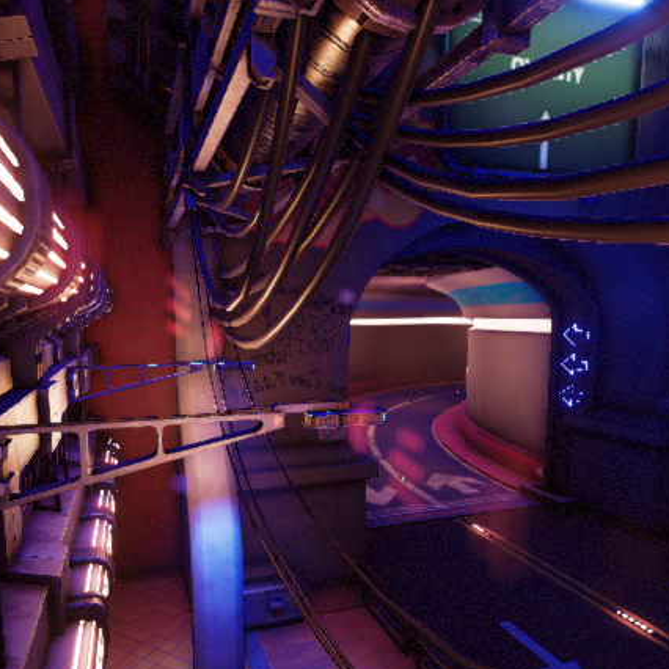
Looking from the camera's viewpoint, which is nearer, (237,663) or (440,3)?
(440,3)

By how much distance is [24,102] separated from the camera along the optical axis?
23.7 ft

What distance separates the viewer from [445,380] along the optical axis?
222 feet

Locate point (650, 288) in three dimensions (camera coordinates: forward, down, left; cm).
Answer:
(2105, -163, -1192)

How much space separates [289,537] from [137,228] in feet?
35.1

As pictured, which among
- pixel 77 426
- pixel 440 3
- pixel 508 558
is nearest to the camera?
pixel 77 426

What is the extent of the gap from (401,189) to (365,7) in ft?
4.70

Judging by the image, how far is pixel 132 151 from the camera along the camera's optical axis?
15.2m

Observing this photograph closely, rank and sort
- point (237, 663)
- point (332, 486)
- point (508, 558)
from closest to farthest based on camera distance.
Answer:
point (237, 663) → point (332, 486) → point (508, 558)

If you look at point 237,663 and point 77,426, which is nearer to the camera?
point 77,426

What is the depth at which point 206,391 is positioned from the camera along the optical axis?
40.5 feet

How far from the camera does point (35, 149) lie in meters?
9.04

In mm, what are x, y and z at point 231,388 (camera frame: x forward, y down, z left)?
(14575, 1647, 3104)

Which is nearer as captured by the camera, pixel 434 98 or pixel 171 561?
pixel 434 98

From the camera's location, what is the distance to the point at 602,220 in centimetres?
296

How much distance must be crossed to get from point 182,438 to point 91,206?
25.2 ft

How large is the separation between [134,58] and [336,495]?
42.4 feet

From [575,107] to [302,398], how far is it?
1309 centimetres

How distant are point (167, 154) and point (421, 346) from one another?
56.2 meters

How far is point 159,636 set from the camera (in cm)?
1237

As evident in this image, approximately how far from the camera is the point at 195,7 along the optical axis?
744 cm

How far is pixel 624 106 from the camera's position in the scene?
3046 millimetres

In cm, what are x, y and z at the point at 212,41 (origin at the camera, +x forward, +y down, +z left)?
(662, -370, 159)
